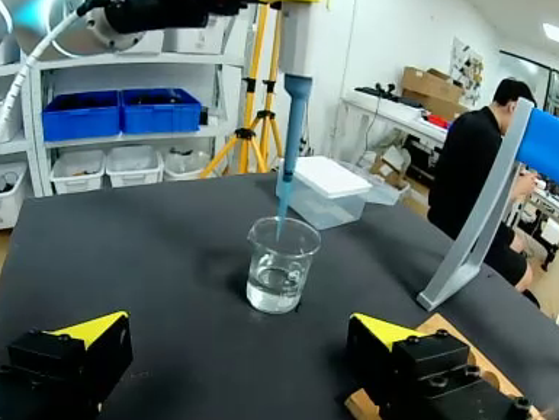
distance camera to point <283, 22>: 19 cm.
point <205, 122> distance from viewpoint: 171 cm.
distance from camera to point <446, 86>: 294 cm.
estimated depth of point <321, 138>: 283 cm.
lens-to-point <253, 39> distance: 143 cm.
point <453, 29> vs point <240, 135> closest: Point <240, 135>.
